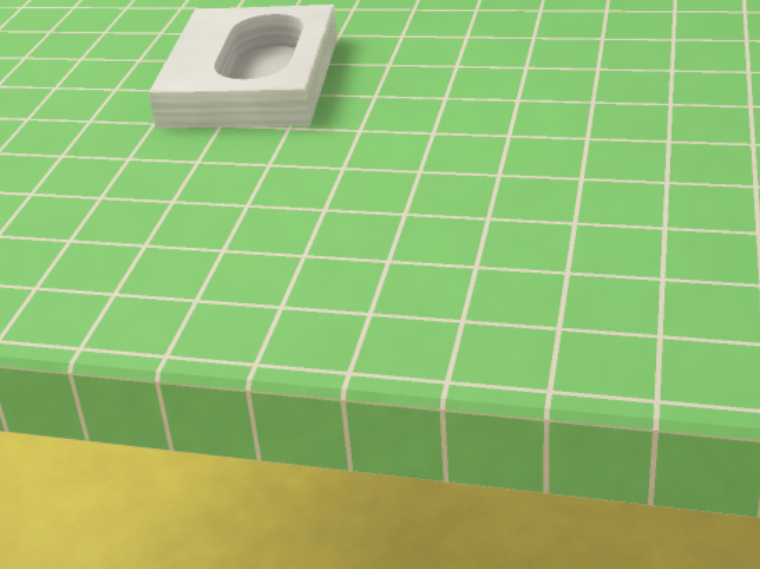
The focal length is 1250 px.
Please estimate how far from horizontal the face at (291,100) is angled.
90°

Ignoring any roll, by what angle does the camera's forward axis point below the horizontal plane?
36°

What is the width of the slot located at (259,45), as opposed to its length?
3 centimeters

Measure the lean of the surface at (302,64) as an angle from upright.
90°

